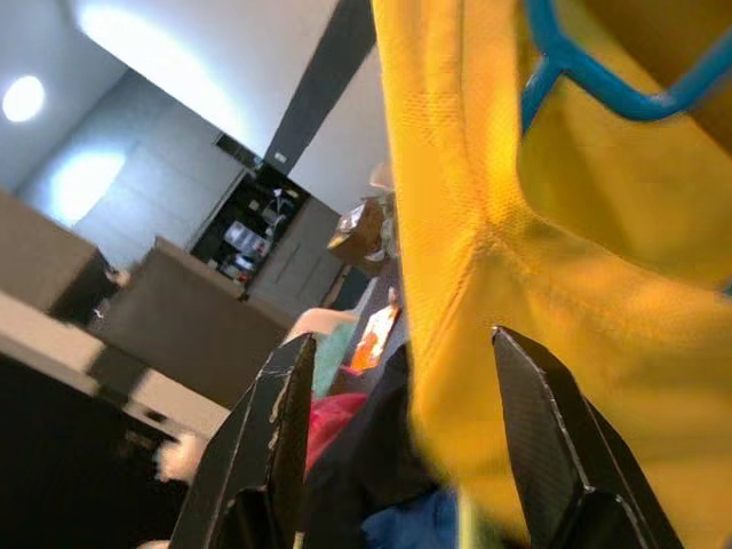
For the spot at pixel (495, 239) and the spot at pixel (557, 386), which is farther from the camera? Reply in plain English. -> It's the spot at pixel (495, 239).
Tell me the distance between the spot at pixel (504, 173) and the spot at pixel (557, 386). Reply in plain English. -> Around 0.053 m.
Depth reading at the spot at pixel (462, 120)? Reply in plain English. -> 0.118 m.
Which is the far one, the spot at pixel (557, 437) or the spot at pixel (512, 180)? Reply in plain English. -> Looks like the spot at pixel (512, 180).
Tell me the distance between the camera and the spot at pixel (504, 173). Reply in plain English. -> It's about 0.112 m away.
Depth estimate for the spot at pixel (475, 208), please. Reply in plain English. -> That's 0.114 m.
